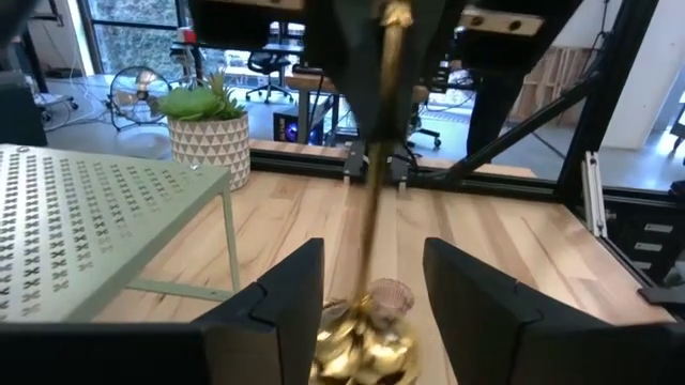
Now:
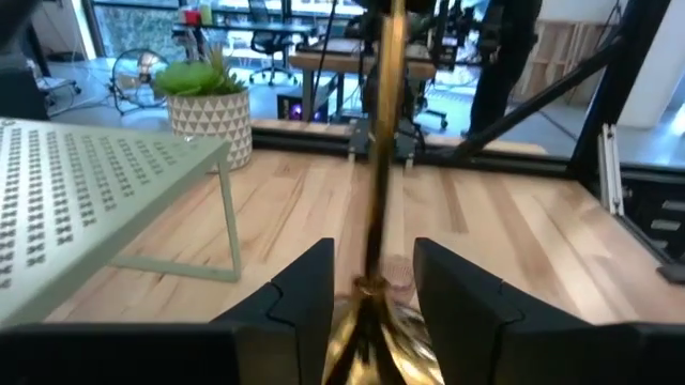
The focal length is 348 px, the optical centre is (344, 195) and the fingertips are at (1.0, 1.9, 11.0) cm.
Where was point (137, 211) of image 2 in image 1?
[150, 238]
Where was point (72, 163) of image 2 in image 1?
[85, 190]
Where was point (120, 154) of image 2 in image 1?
[130, 182]
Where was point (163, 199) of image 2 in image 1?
[173, 227]
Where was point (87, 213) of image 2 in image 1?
[104, 240]
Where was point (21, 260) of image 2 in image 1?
[48, 285]
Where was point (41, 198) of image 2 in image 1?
[60, 225]
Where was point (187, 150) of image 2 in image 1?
[193, 178]
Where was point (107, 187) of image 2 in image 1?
[121, 215]
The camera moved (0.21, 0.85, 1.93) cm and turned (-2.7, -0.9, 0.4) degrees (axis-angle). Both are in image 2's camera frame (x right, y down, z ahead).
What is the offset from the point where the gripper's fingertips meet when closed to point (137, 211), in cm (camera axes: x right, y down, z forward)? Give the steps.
Same point in image 1: (150, 238)
Lens distortion: small
Corrected for the turn = (150, 238) rotated by (2.7, 0.9, -0.4) degrees = (158, 222)
Parallax in x = 158 - 137 = 21 px
Pixels from centre = 158 - 344 = -186 px
Depth = (focal length * move right - pixels from centre * move ahead) / parallax = (348 * 0.21 - (-186) * 1.93) / 21 = (73.08 - (-358.98)) / 21 = 432.06 / 21 = 20.6 cm
Right of the camera: about -12.4 cm
Down from the camera: about 0.9 cm
From the fingertips = (right, down, depth) - fingertips = (-12.4, 0.9, 20.6) - (1.0, 1.9, 11.0) = (-13.4, -1.0, 9.6) cm
Between the fingers? no
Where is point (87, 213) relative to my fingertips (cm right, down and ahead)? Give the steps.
Same point in image 1: (104, 240)
Lens distortion: small
Corrected for the turn = (104, 240) rotated by (2.7, 0.9, -0.4) degrees = (113, 225)
Parallax in x = 113 - 87 = 26 px
Pixels from centre = 113 - 344 = -231 px
Depth = (focal length * move right - pixels from centre * move ahead) / parallax = (348 * 0.21 - (-231) * 1.93) / 26 = (73.08 - (-445.83)) / 26 = 518.91 / 26 = 20.0 cm
Right of the camera: about -15.0 cm
Down from the camera: about 1.0 cm
From the fingertips = (right, down, depth) - fingertips = (-15.0, 1.0, 20.0) - (1.0, 1.9, 11.0) = (-16.0, -0.9, 9.0) cm
Between the fingers? no
